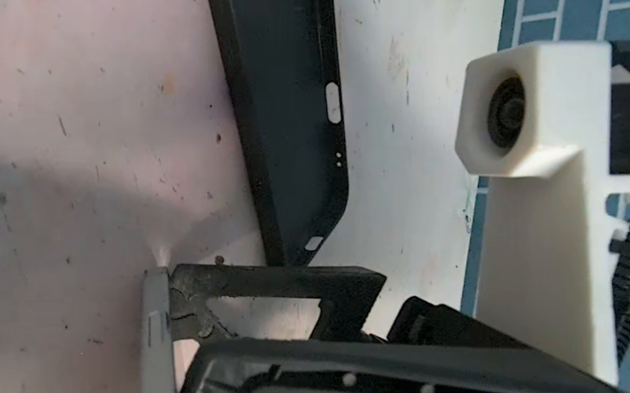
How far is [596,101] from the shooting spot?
147 mm

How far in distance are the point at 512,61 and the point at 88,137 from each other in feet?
0.36

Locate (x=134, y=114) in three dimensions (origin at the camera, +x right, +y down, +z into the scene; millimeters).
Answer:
(-57, -23, 168)

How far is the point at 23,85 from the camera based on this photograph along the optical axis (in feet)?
0.43

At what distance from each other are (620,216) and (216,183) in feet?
0.41

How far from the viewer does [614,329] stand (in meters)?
0.16

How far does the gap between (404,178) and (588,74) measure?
279 millimetres

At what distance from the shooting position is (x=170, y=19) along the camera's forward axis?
0.598ft

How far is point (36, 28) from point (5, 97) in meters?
0.02

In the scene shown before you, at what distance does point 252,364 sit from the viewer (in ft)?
0.39

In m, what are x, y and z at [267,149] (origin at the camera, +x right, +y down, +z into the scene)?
(-0.022, -0.016, 0.233)

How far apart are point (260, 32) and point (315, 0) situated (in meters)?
0.05

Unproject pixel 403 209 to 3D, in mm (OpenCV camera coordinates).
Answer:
(60, 13, 431)

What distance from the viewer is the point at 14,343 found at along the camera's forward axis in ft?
0.42

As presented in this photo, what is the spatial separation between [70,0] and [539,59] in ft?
0.38

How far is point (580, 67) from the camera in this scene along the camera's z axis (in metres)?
0.14

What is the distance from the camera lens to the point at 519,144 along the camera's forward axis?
14.8 cm

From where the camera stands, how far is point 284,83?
244mm
